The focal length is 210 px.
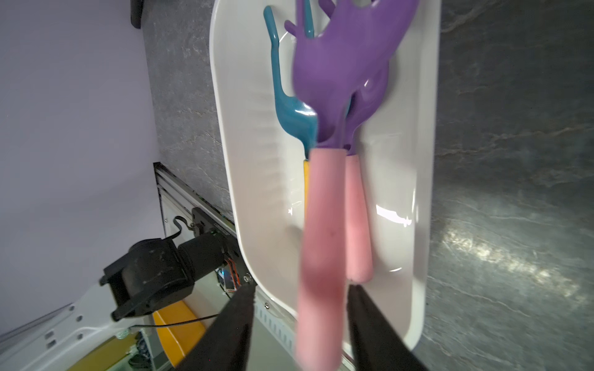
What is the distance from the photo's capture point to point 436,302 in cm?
16.3

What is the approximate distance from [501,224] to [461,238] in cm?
2.3

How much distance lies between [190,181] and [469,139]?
0.435 metres

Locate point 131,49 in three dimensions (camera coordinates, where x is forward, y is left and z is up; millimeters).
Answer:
(425, 343, 251)

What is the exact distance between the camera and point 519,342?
0.445 feet

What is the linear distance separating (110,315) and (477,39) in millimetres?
413

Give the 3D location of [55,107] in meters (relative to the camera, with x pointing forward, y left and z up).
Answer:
(0.380, 0.445, 0.124)

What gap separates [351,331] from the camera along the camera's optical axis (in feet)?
0.283

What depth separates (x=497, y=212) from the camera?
12.9 centimetres

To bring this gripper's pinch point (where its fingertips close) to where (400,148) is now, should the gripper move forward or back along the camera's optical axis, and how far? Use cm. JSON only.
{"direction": "forward", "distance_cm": 5.5}

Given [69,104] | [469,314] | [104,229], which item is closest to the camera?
[469,314]

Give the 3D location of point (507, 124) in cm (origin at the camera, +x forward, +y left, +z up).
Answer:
(11.8, -11.9, 3.0)

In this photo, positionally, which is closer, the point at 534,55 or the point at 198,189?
the point at 534,55

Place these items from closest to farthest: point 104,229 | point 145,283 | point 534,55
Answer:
point 534,55 < point 145,283 < point 104,229

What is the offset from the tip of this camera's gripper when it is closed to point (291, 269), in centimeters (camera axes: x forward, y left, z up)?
(12.2, 0.8, -3.6)

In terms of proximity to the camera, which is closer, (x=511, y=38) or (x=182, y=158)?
(x=511, y=38)

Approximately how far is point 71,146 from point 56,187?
0.083m

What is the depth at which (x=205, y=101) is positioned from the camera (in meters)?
0.318

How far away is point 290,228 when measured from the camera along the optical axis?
23.4 cm

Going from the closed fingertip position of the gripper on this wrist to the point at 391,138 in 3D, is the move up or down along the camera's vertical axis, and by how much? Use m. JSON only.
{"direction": "up", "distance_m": 0.079}

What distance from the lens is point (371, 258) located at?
0.172 meters

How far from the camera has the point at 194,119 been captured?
1.154 feet

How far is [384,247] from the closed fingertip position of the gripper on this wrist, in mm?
105

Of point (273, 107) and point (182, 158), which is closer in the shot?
point (273, 107)

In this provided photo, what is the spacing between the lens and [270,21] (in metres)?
0.165

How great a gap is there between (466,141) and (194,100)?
35.9 centimetres

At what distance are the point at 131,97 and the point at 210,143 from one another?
274 mm
